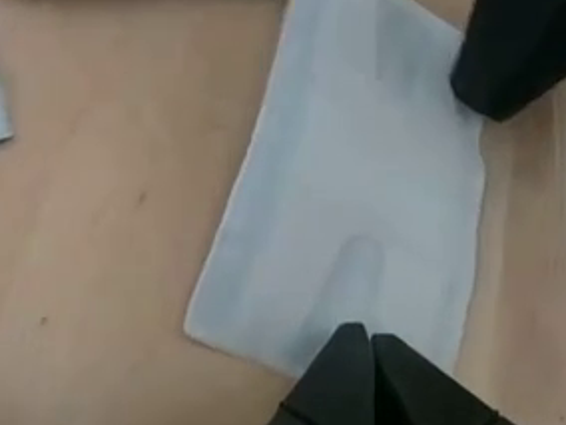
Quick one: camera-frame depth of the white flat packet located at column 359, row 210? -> 13.7 cm
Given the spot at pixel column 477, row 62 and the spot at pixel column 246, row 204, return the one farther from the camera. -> the spot at pixel column 477, row 62
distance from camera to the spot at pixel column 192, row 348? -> 10.9 cm
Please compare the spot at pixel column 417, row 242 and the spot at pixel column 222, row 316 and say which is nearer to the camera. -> the spot at pixel column 222, row 316
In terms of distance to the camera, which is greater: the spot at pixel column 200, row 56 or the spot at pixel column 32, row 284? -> the spot at pixel column 200, row 56
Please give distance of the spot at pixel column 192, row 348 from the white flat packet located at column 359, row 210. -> 4.8 cm
